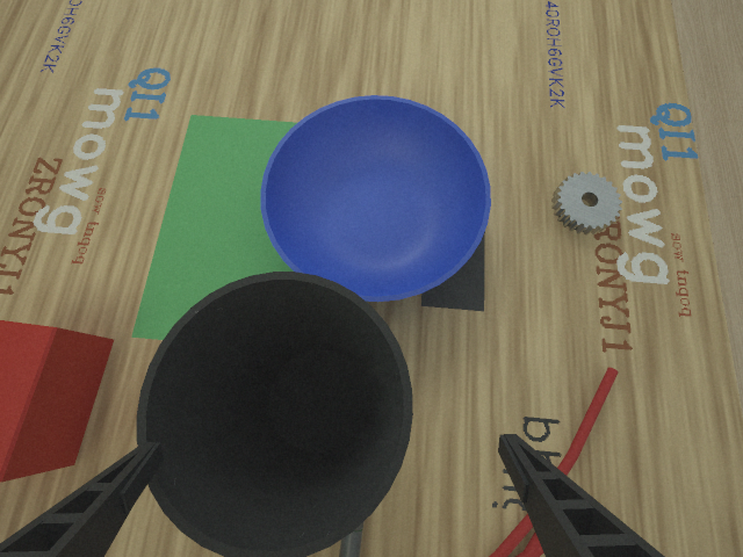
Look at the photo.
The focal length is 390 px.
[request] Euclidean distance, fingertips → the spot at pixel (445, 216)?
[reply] approx. 6.6 in
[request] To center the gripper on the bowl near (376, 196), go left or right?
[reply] right
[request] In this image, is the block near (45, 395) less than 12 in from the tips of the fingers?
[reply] yes
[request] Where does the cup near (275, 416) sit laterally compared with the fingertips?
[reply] left by 1.6 in
